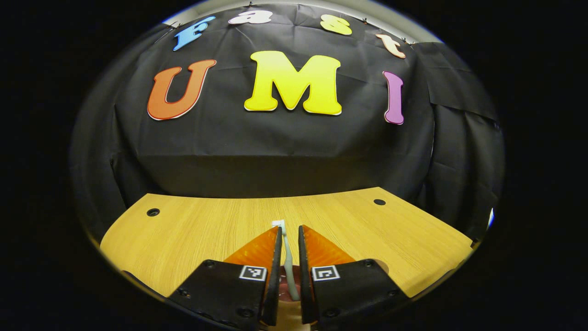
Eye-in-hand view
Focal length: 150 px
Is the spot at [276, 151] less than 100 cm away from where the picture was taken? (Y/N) Y.
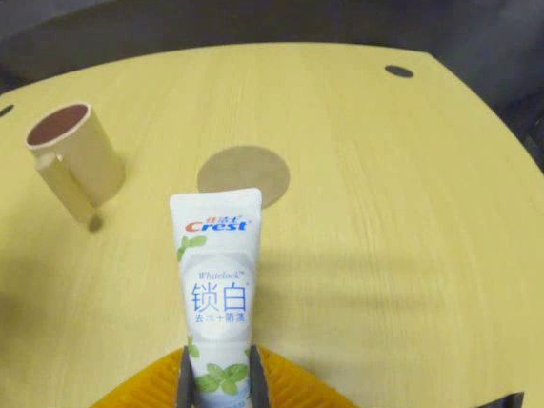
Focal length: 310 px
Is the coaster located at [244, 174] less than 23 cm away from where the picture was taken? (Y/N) N.
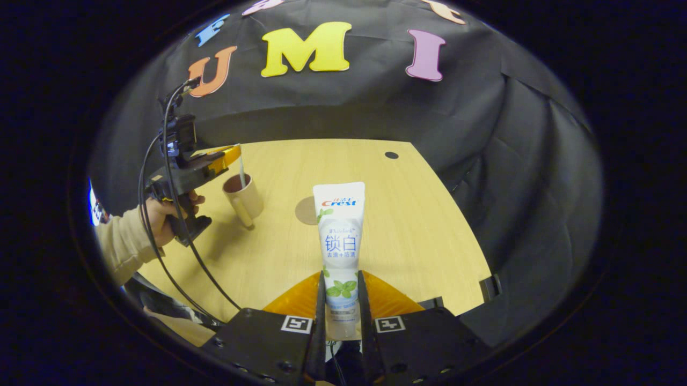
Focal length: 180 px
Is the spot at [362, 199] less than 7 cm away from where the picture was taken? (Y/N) N.
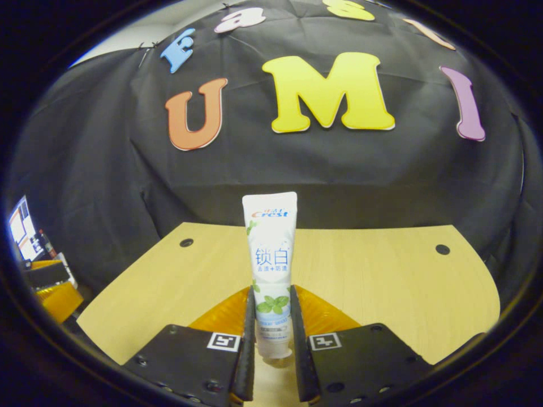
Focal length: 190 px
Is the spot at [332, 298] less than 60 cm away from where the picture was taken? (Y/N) Y.
